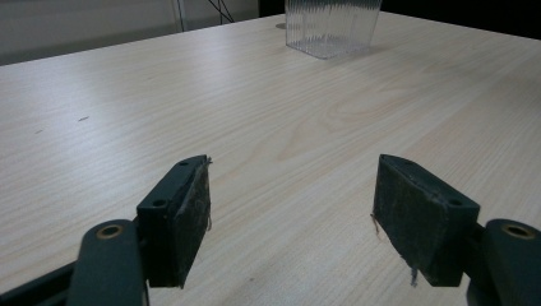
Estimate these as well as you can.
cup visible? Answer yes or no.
Yes.
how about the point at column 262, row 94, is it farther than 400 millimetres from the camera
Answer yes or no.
No.
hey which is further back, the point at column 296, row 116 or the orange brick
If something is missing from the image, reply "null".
null
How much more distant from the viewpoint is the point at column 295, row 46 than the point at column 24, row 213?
235 millimetres.
